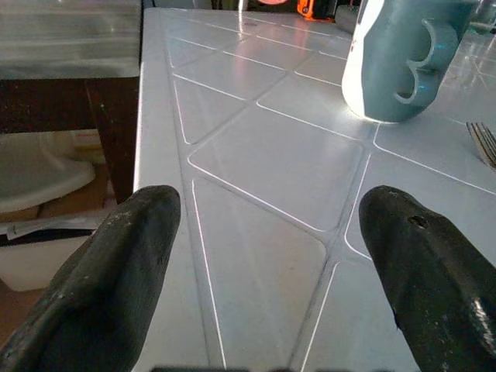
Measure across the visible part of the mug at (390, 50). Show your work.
Real size: about 7.0 cm
Opposite edges: (352, 41), (448, 65)
Size in pixels = sqrt((448 - 352)^2 + (65 - 41)^2) = 99 px
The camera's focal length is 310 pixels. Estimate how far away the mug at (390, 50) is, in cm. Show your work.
Depth = focal length * real size / size in pixels = 310 * 7.0 / 99 = 21.9 cm
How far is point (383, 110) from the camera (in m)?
0.245
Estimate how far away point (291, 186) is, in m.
0.185
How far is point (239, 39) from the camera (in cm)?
45.0
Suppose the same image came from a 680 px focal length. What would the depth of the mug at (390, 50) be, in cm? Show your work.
Depth = focal length * real size / size in pixels = 680 * 7.0 / 99 = 48.1 cm
